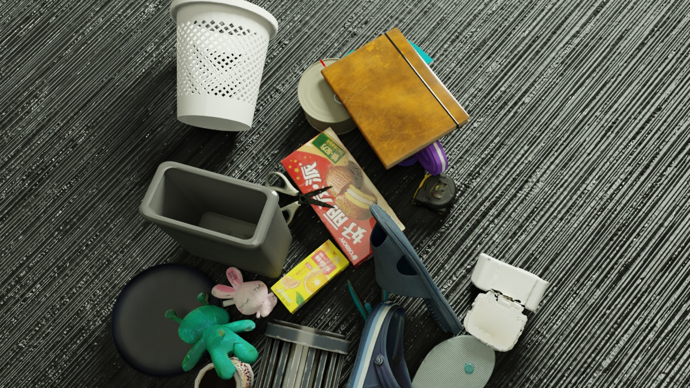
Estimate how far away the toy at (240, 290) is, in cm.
86.3
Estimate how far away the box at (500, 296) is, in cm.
81.2
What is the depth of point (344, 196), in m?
0.869
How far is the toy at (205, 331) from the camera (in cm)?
81.0
